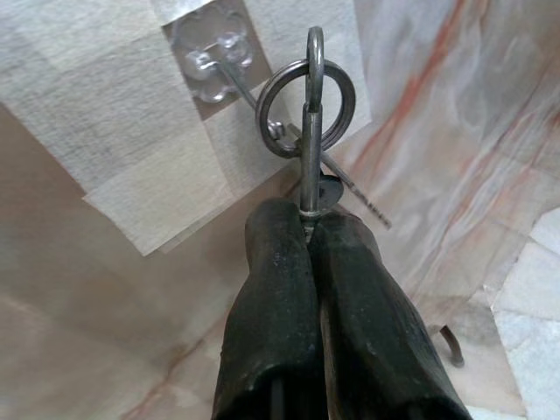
how far is it the point at (237, 309) to the point at (543, 392)
Use inches. Round it.
40
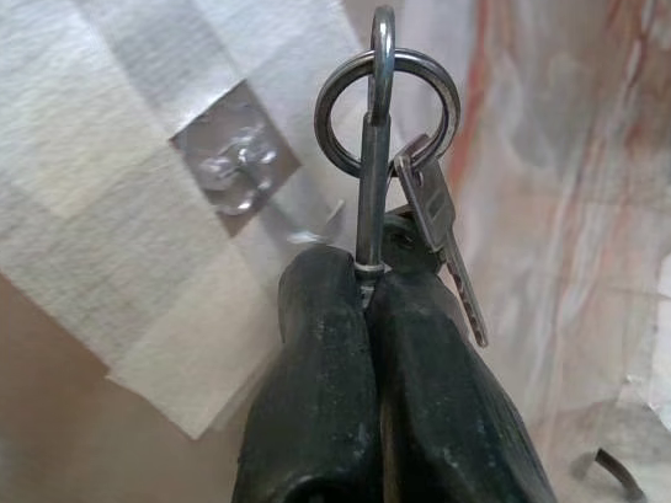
how far is it the point at (579, 221) to the point at (213, 240)
Use inches. Round it.
11
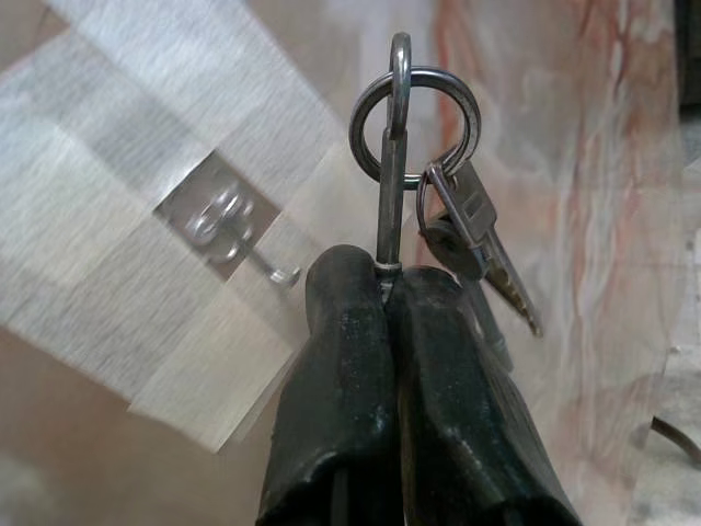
how far is it the keys at (478, 219) to the point at (183, 178)
Use inches. Round it.
3
